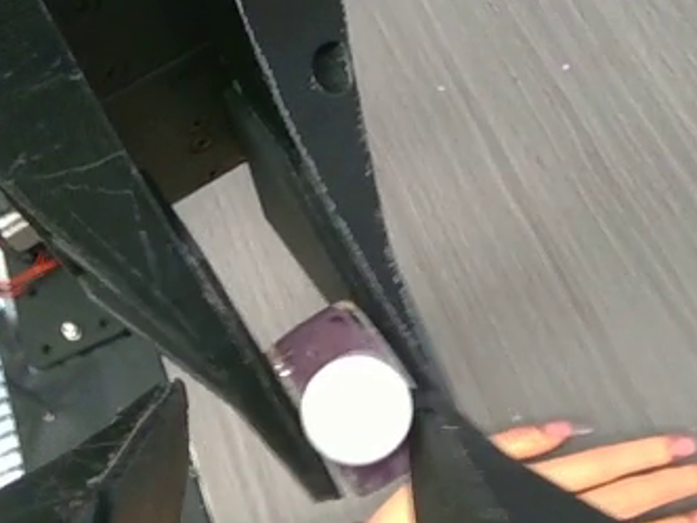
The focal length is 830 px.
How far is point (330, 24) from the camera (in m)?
0.137
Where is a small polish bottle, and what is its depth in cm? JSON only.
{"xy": [351, 389], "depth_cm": 11.9}
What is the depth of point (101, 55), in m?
0.146
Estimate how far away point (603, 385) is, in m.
0.420
